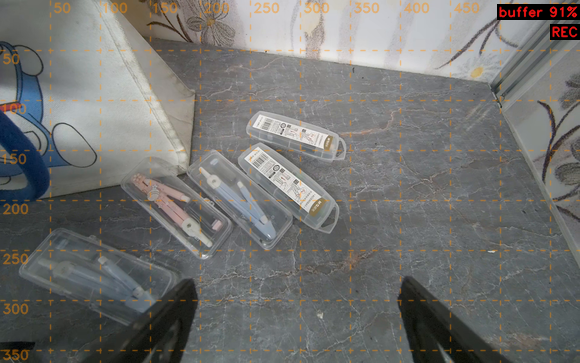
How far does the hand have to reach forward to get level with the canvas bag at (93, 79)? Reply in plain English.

13.9 cm more.

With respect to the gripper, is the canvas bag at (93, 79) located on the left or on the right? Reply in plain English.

That's left.

